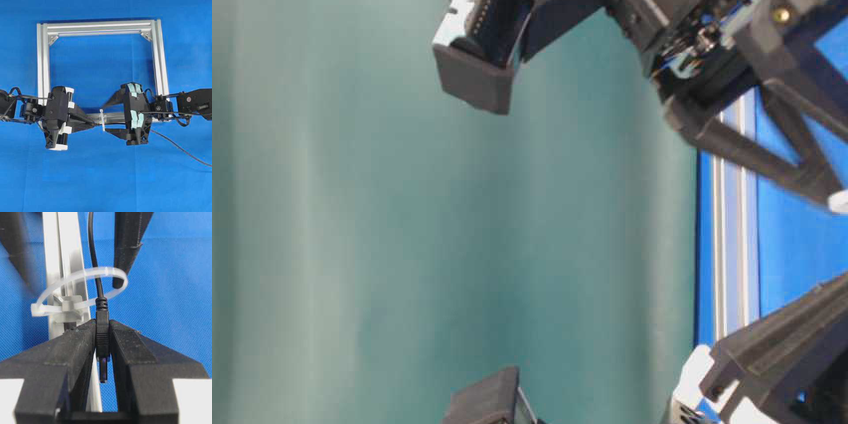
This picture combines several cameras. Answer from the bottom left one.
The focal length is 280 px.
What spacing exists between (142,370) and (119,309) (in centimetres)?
15.6

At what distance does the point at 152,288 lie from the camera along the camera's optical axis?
9.39 inches

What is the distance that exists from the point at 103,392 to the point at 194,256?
153mm

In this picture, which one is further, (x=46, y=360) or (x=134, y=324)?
(x=134, y=324)

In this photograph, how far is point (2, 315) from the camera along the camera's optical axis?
21.3cm

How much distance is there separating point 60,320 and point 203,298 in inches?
5.17

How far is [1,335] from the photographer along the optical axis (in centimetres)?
20.6

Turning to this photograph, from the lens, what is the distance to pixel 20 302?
0.724ft

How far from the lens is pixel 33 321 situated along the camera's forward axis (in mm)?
213

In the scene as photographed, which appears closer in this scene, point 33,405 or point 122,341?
point 33,405

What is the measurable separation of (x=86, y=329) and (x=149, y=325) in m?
0.101

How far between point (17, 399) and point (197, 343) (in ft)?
0.589

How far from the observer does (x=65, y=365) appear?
7.5cm

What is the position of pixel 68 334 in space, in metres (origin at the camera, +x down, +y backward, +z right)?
(0.007, -0.116, -0.015)

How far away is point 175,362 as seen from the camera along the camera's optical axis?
0.076 metres

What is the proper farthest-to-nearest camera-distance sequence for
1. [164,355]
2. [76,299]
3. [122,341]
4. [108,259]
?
[108,259] → [76,299] → [122,341] → [164,355]

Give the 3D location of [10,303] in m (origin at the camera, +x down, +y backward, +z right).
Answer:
(-0.011, -0.219, -0.075)

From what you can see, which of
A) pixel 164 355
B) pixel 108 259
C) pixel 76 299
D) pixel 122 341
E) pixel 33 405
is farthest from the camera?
pixel 108 259

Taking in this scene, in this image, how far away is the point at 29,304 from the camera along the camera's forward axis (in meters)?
0.221

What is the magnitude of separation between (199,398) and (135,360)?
0.074 ft

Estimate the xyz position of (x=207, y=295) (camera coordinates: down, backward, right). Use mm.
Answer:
(-19, -241, 86)

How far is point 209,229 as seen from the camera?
0.279 meters
